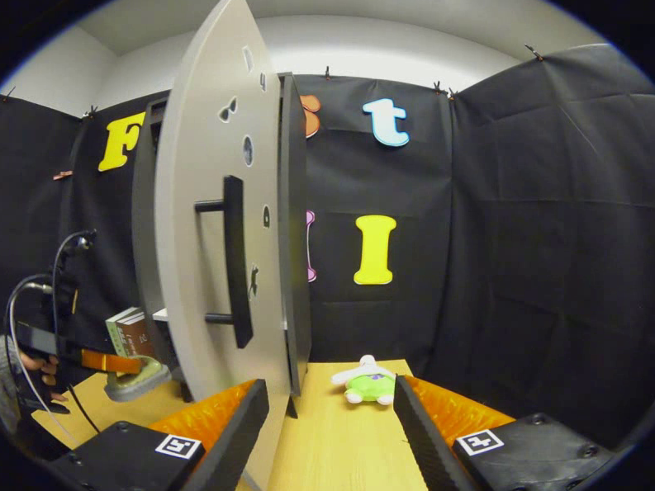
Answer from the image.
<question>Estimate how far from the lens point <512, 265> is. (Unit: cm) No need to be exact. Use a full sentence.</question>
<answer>In this image, the depth of point <512, 265> is roughly 71 centimetres.</answer>
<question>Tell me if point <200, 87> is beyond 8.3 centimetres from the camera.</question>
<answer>yep</answer>
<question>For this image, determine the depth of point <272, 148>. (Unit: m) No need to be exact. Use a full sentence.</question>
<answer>Seen from the camera, point <272, 148> lies at a depth of 0.41 metres.</answer>
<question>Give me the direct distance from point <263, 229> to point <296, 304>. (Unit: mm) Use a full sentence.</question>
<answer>A string stretched from point <263, 229> to point <296, 304> would measure 241 millimetres.</answer>
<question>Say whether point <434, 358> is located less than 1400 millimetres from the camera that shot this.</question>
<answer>yep</answer>
